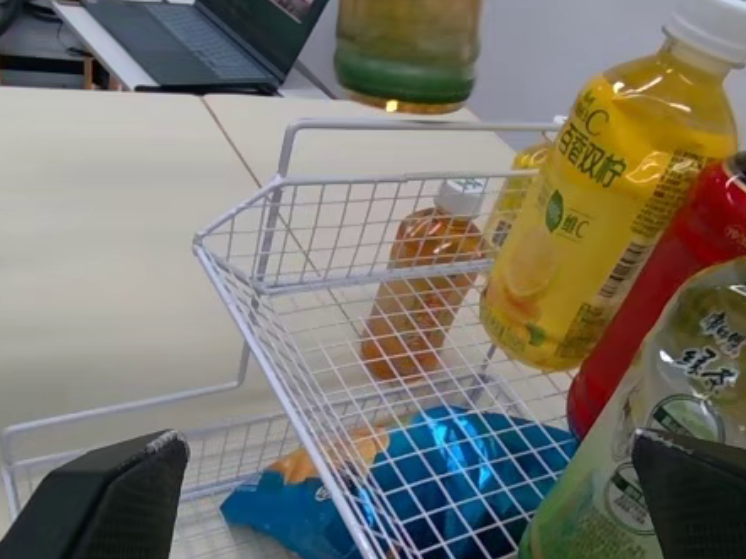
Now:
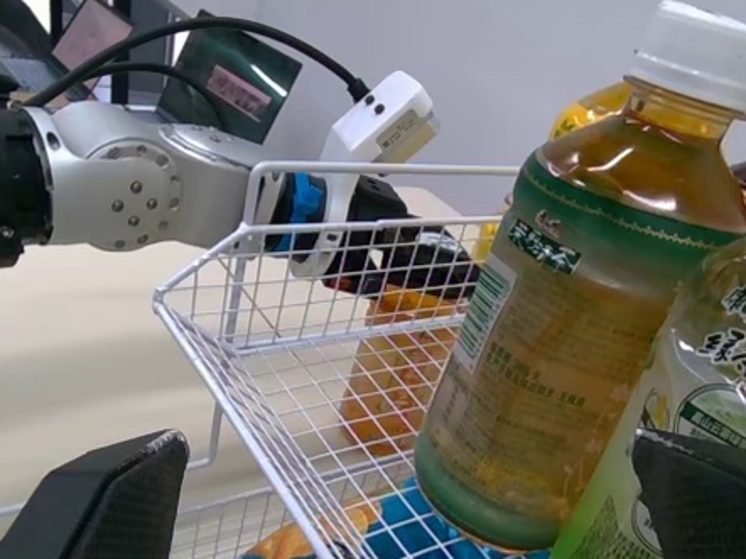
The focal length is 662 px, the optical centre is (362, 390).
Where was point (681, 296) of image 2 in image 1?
[670, 306]
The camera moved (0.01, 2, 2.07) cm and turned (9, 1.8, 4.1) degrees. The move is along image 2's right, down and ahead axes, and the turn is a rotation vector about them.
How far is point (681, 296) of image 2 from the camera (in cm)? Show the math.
In image 1: (670, 306)
Lens distortion: small
With the camera's turn undone = (670, 306) rotated by (-9, -1.8, -4.1) degrees = (639, 390)
Parallax in y = 390 - 296 = 94 px
Pixels from centre = 390 - 390 = 0 px
Depth = (focal length × move down - pixels from centre × move ahead) / parallax = (662 × 2 - 0 × 2.07) / 94 = (1324 - 0) / 94 = 1324 / 94 = 14.1 cm
